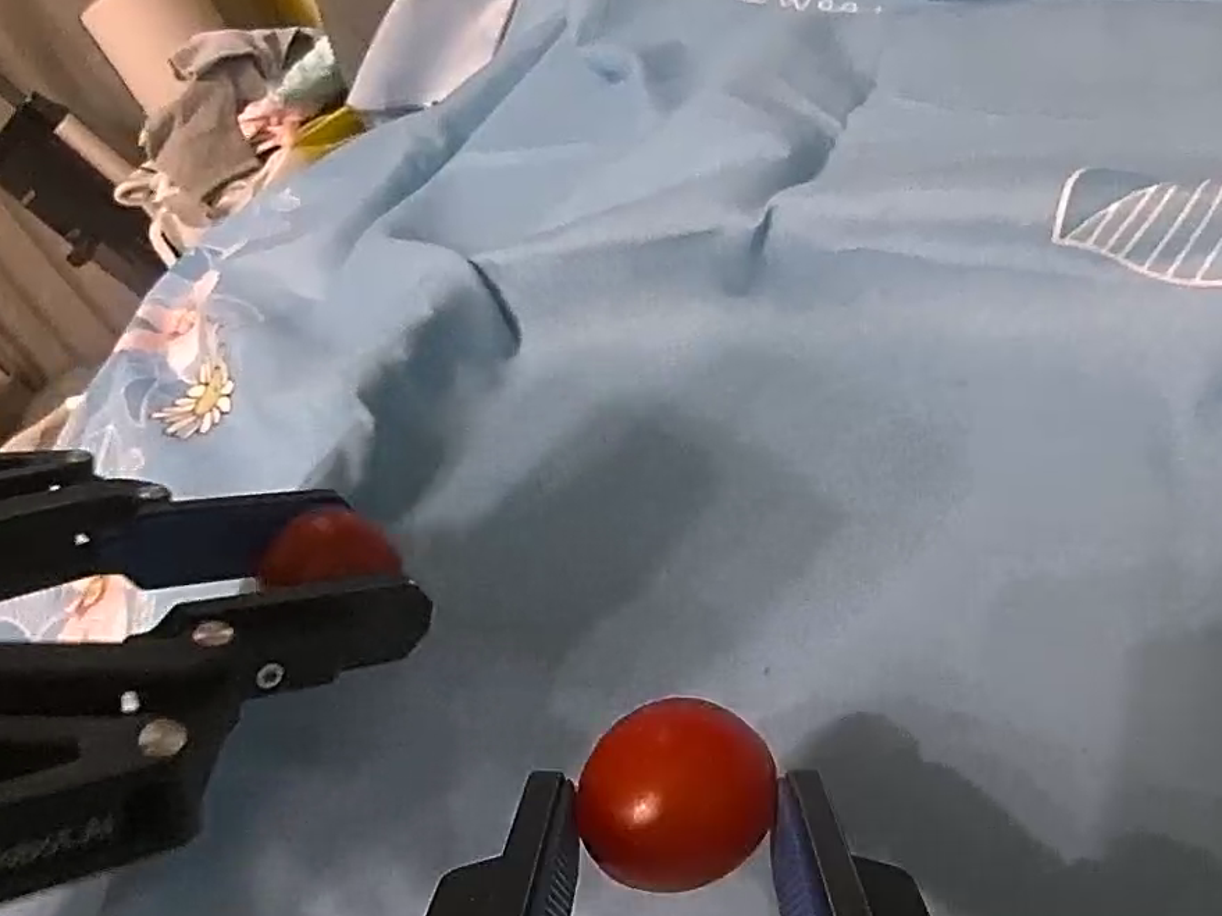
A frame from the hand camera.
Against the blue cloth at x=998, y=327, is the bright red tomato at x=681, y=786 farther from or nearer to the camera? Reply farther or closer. closer
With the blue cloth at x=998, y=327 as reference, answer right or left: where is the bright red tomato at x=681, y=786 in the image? left
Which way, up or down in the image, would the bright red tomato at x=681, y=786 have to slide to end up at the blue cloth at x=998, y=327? up
